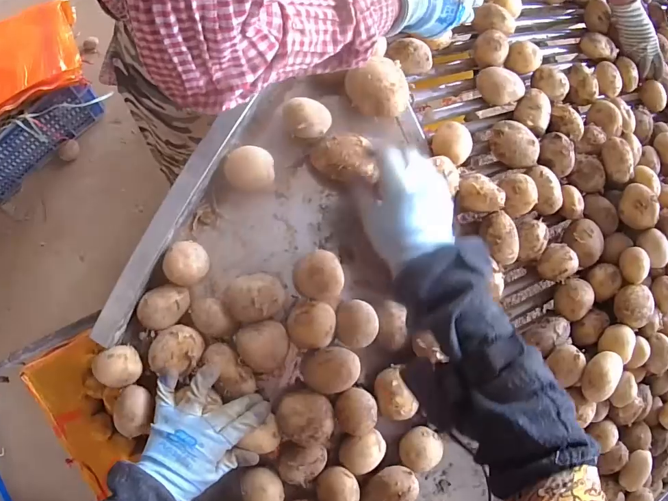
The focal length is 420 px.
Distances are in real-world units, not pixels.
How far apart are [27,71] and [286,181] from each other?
2.918ft

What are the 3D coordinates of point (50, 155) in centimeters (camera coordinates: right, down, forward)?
(-91.4, -32.1, 111.5)

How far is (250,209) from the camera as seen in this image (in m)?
0.483

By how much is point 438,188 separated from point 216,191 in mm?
249

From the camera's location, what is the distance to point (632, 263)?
1.510 ft

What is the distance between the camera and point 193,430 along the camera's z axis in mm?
374

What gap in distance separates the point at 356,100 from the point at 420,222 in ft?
0.615

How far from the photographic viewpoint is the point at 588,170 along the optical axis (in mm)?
510

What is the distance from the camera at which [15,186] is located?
1066mm

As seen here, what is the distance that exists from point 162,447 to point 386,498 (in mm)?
252

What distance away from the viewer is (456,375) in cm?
33.9

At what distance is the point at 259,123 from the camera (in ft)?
1.627

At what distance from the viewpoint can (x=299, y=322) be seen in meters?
0.449

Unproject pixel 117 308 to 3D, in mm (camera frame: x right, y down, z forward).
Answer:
(-228, 62, 398)

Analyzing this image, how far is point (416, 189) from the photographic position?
0.373 meters

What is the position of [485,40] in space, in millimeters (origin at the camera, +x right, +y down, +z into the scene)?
(218, -286, 501)
